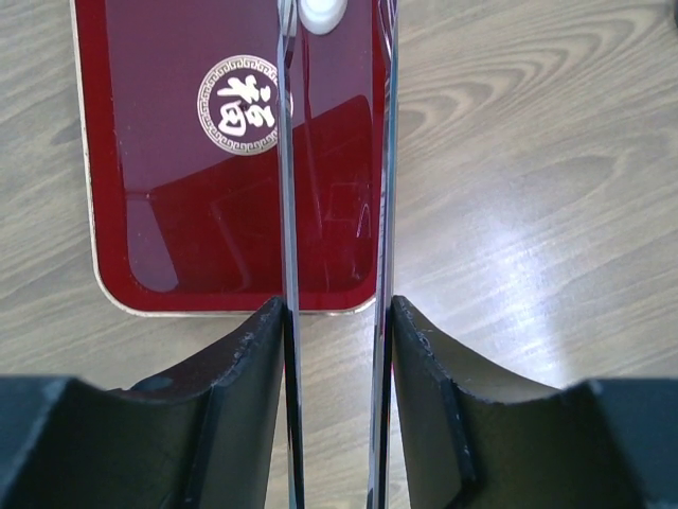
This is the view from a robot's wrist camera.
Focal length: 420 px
- closer to viewer the spot at column 479, row 488 vs the spot at column 476, row 65: the spot at column 479, row 488
- the spot at column 511, row 389 distance from viewpoint: 6.9 centimeters
- depth reading for the spot at column 551, row 328: 25.7 centimeters
- point-to-point distance the spot at column 511, row 389–the spot at column 551, row 328: 21.4 centimeters
- the spot at column 250, row 241 distance from the spot at column 476, row 65: 16.6 centimeters
